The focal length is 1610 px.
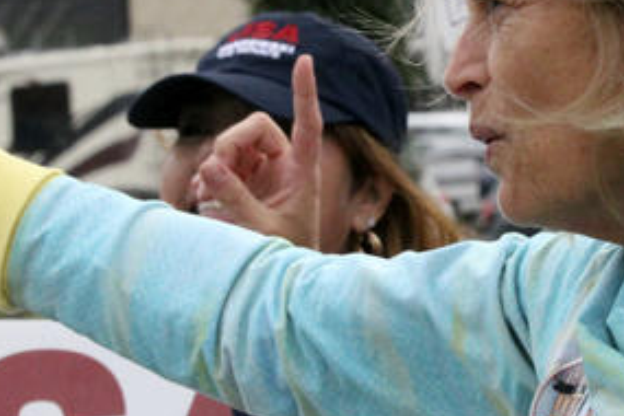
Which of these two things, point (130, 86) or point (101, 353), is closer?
point (101, 353)

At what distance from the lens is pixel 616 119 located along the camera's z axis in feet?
3.87

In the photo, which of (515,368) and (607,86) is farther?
(515,368)

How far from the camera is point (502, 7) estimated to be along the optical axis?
1262 millimetres

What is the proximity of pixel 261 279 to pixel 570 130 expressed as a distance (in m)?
0.43

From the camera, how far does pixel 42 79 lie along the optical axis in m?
18.0

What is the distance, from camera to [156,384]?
264cm

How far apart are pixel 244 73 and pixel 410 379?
3.74ft

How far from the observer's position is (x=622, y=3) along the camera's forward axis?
1.19m

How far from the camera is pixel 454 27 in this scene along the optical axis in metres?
2.09

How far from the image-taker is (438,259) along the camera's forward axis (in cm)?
157

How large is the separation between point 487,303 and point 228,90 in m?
1.13

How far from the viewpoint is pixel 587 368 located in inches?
47.7

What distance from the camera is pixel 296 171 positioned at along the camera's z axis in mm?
2147

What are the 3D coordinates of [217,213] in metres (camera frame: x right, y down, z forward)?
(-0.13, 0.01, 2.24)

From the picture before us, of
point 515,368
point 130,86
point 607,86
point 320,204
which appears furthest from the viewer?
point 130,86

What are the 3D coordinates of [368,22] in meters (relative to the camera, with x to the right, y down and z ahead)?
(0.06, -0.21, 1.84)

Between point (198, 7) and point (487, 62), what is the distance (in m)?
35.0

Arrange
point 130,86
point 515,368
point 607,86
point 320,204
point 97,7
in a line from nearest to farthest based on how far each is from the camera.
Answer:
point 607,86 < point 515,368 < point 320,204 < point 130,86 < point 97,7

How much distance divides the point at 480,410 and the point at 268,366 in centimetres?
21

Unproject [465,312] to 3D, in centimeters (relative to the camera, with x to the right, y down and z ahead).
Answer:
(14, 10, 152)

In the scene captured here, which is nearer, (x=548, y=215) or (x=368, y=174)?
(x=548, y=215)

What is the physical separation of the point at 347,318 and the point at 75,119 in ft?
53.7
